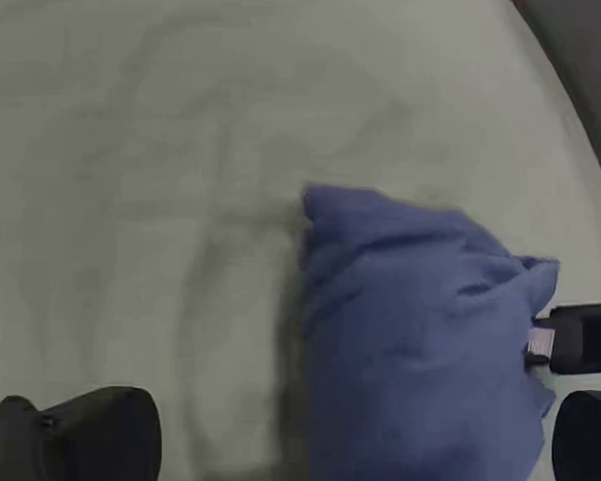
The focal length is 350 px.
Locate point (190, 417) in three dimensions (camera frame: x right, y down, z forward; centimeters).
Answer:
(-4.7, 7.2, 13.1)

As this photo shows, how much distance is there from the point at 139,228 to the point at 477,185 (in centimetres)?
28.0

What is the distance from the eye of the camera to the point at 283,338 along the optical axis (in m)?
0.16

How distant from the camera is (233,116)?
0.19 metres

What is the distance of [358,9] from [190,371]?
352 mm

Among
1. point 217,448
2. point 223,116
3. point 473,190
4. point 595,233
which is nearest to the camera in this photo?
point 217,448

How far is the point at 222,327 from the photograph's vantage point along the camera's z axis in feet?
0.49

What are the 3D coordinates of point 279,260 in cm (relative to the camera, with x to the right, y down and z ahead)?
(-1.0, 1.0, 17.5)

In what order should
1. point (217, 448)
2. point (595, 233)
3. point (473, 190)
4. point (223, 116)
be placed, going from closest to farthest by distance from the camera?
1. point (217, 448)
2. point (223, 116)
3. point (473, 190)
4. point (595, 233)

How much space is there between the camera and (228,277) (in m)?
0.16

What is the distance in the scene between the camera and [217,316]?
0.498 ft

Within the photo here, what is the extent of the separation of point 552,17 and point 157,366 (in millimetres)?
1381

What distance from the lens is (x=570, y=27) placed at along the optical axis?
0.76m

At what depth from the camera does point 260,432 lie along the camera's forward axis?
0.14 meters

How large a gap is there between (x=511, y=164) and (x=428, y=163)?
0.563 ft

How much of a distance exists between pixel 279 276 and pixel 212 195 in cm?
5.1

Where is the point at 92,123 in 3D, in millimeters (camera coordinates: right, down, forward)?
(-103, -54, 150)

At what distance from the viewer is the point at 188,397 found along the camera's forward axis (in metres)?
0.13

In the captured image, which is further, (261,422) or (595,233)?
(595,233)

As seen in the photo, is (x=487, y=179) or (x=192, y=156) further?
(x=487, y=179)

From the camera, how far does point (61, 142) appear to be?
5.50 inches

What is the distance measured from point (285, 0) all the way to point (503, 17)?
828 mm

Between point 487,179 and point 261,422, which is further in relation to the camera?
point 487,179
